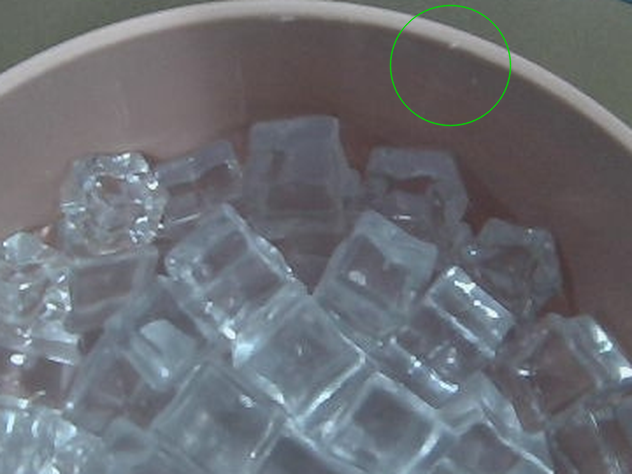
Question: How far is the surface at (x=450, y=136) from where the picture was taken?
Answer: 18.9 cm

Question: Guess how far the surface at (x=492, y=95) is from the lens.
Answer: 16.6 cm

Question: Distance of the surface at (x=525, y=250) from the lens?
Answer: 20.4 cm

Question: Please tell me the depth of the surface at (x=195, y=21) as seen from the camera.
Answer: 15.0 cm

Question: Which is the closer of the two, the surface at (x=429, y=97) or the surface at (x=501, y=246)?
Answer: the surface at (x=429, y=97)

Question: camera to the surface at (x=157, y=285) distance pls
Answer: 19.8 cm

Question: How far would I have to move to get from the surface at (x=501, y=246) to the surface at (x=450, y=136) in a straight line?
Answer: 3.3 cm

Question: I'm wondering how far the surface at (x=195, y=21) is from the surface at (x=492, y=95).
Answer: 6.2 cm

